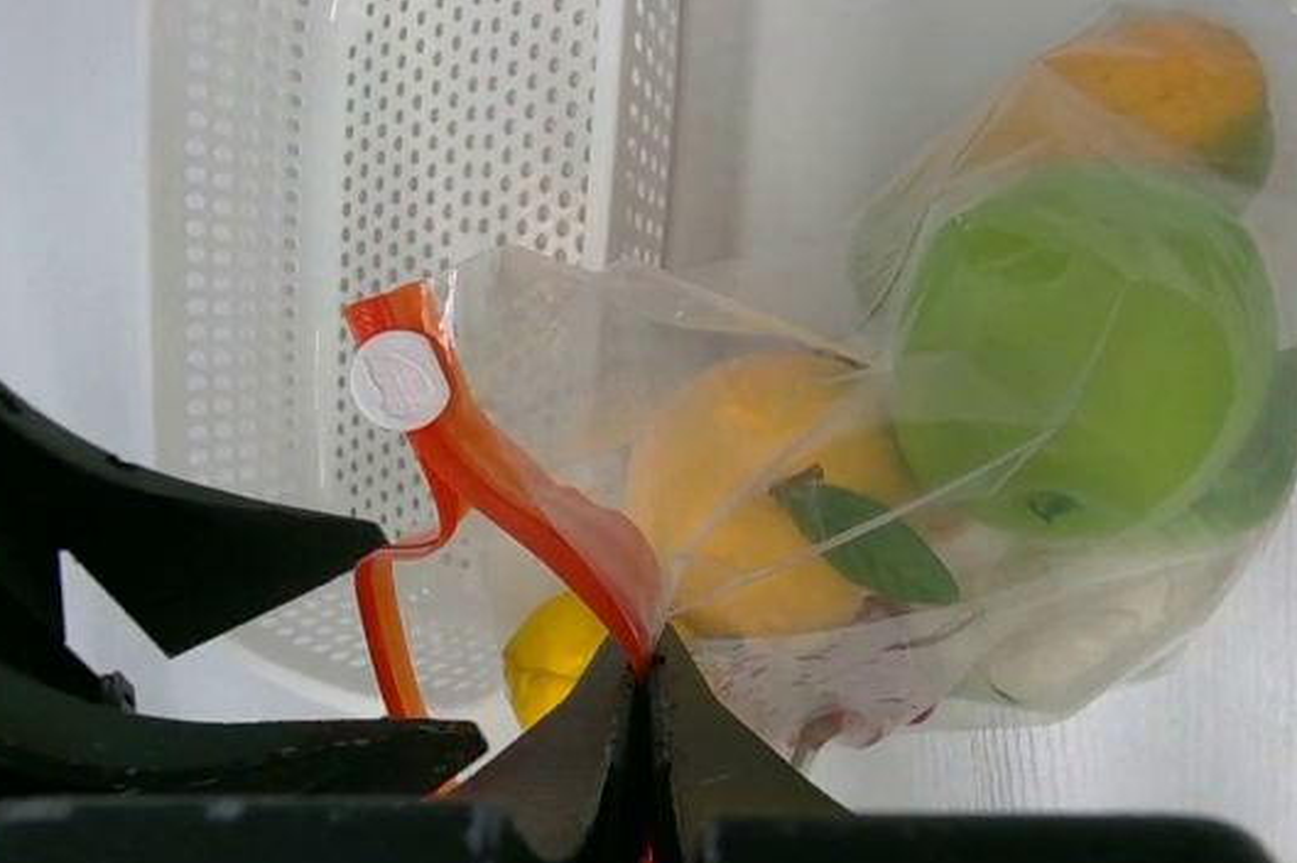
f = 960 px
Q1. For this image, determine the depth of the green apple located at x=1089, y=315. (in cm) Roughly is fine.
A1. 30

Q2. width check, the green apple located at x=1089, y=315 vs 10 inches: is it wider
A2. Nope.

